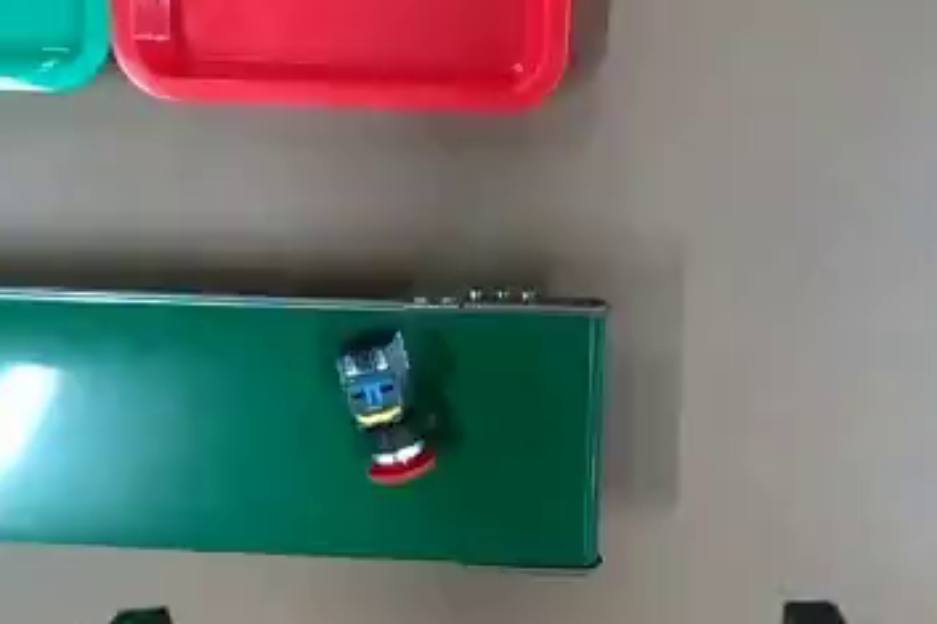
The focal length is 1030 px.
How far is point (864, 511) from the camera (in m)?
0.657
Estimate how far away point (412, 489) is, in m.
0.589
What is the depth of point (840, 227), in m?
0.625
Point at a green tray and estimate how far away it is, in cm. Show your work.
Pixel: (72, 418)
Edges: (143, 546), (149, 297)
Apparent size = sqrt((149 - 143)^2 + (546 - 297)^2) = 249 px
True size: about 14.9 cm
Distance = focal length * true size / apparent size = 1030 * 14.9 / 249 = 61.6 cm
